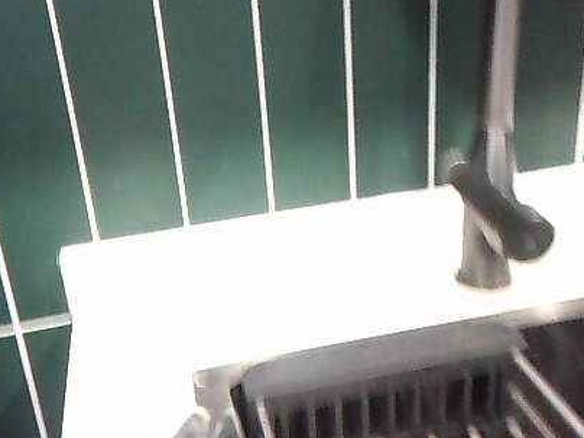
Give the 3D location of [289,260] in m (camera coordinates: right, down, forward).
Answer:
(-0.002, 0.038, 0.603)

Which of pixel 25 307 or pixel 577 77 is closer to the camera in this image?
pixel 25 307

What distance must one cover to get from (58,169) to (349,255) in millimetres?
267

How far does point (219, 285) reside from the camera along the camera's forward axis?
23.45 inches

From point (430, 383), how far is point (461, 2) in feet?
1.03

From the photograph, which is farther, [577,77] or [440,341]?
[577,77]

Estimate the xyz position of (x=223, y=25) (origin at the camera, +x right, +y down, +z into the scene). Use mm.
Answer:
(-54, -154, 511)

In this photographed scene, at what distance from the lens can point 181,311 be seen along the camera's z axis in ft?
1.85

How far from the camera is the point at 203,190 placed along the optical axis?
56.2cm

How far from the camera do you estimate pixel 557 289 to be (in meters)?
0.56

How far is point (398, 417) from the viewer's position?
0.50m

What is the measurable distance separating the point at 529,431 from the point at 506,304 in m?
0.10

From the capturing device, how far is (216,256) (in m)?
0.58

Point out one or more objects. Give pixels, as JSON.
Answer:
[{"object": "faucet", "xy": [495, 177]}]

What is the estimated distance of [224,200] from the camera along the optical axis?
0.57 m

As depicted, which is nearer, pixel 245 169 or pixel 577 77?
pixel 245 169

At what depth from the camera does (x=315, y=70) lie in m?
0.54

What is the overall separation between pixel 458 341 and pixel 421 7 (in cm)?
27.3
